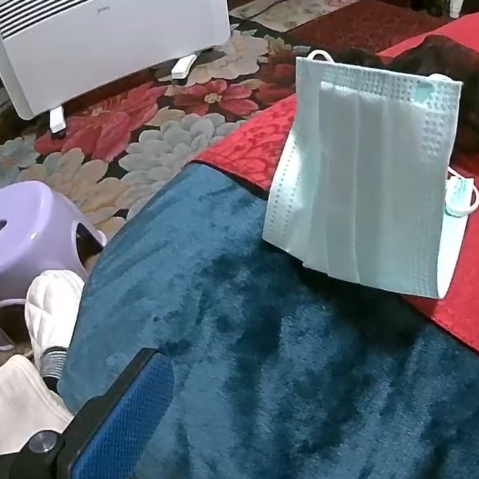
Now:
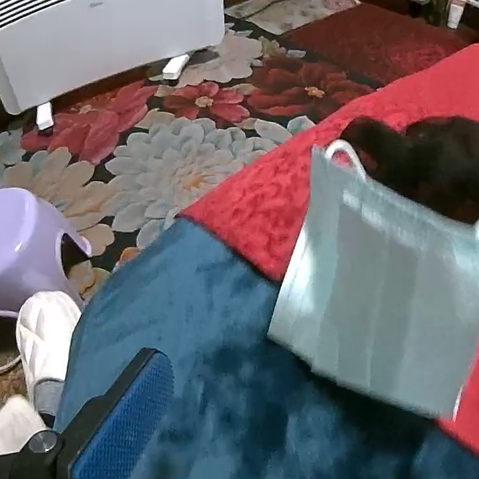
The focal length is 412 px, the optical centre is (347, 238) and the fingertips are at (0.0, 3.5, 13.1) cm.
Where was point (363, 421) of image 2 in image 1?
[356, 319]
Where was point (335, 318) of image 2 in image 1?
[323, 211]
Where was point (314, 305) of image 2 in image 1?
[303, 201]
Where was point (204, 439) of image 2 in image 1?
[200, 348]
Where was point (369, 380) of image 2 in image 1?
[357, 266]
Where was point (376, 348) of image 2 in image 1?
[360, 230]
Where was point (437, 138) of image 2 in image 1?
[414, 54]
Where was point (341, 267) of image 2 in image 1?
[324, 158]
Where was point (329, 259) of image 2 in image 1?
[315, 154]
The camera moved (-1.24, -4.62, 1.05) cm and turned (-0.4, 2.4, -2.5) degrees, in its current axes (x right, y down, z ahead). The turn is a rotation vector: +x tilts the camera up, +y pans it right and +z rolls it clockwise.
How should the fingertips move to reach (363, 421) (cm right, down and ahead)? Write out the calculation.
Match in image 1: (356, 319)
Lens distortion: too large to triangulate
Depth by eye ≈ 16.9 cm
Right of the camera ≈ 0.7 cm
Down from the camera ≈ 8.1 cm
From the fingertips = (right, down, depth) - fingertips = (0.7, 8.1, 16.9) - (0.0, 3.5, 13.1) = (0.7, 4.6, 3.8) cm
Between the fingers? no
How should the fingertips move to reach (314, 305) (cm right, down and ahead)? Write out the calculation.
Match in image 1: (303, 201)
Lens distortion: small
With the camera's turn undone = (303, 201) rotated by (0.4, -2.4, 2.5) degrees = (287, 196)
Parallax in y = 196 - 305 = -109 px
Pixels from centre = 196 - 238 = -42 px
Depth = (focal length · move down - pixels from centre · move ahead) / parallax = (412 · (-4.62) - (-42) · 1.05) / (-109) = (-1903.44 - (-44.1)) / (-109) = -1859.34 / (-109) = 17.1 cm
Right of the camera = (x - centre x) · depth / focal length = (314 - 347) · 17.1 / 412 = -1.4 cm
Down from the camera = (y - centre y) · depth / focal length = (305 - 238) · 17.1 / 412 = 2.8 cm
From the fingertips = (right, down, depth) - fingertips = (-1.4, 2.8, 17.1) - (0.0, 3.5, 13.1) = (-1.4, -0.7, 4.0) cm
Between the fingers? no
